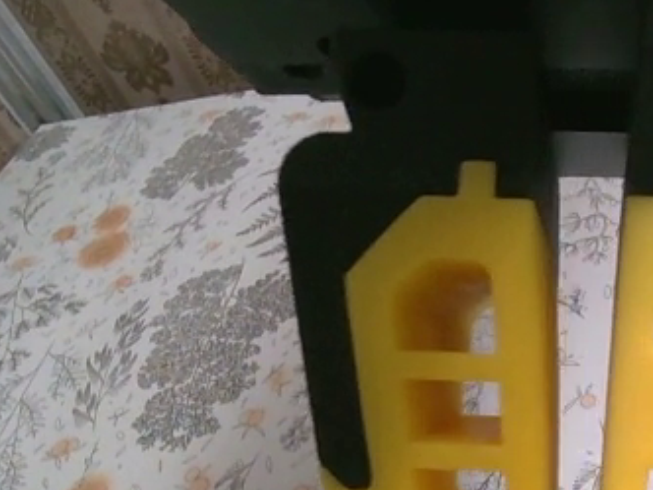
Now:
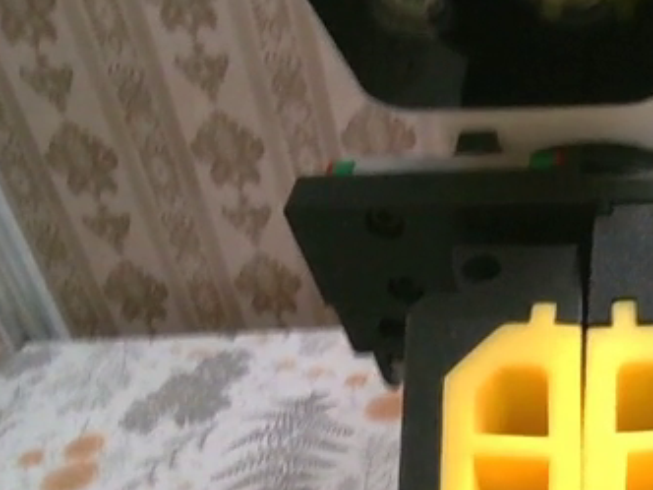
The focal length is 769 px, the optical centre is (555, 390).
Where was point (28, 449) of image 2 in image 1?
[61, 225]
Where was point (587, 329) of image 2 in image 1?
moved
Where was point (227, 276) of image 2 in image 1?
hidden
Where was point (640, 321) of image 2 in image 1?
moved
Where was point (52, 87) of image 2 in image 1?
out of view
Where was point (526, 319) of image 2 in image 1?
moved
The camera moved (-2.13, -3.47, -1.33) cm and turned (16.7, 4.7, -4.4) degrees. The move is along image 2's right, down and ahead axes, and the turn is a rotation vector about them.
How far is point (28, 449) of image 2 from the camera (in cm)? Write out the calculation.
Same point in image 1: (61, 225)
Lens distortion: too large to triangulate
Estimated depth ~ 59.6 cm
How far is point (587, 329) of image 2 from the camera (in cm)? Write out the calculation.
Same point in image 1: it moved, so can't triangulate
Estimated depth ~ 11.5 cm
